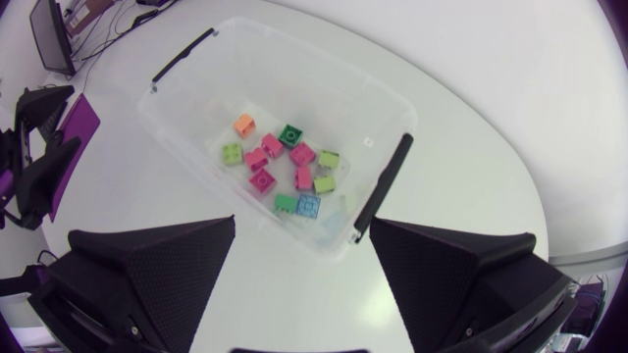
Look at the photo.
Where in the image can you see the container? (324, 59)
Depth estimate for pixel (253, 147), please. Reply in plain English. I'd say 15.0 inches.
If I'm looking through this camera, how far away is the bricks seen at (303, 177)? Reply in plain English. About 13.1 inches.
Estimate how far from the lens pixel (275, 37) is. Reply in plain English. The depth is 9.8 inches.
